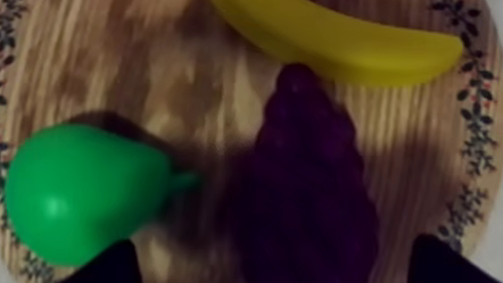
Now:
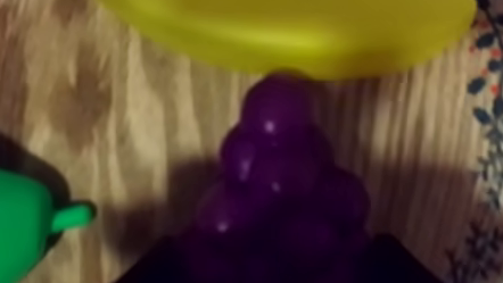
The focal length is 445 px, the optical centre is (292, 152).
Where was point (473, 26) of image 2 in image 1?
[460, 58]
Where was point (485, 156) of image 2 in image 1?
[469, 140]
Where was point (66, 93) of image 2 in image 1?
[185, 89]
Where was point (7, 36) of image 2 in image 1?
[133, 42]
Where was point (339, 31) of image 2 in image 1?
[392, 56]
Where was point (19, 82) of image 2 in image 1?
[142, 77]
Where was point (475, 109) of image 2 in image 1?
[462, 110]
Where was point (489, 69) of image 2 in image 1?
[470, 85]
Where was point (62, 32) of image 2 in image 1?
[183, 43]
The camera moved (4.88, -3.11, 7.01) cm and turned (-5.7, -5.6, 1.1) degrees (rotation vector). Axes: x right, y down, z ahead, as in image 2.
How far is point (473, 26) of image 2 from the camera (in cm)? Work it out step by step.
Match in image 1: (460, 58)
Lens distortion: too large to triangulate
Depth by eye ≈ 13.1 cm
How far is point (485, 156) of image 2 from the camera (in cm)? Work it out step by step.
Match in image 1: (469, 140)
Lens distortion: too large to triangulate
Depth by eye ≈ 13.7 cm
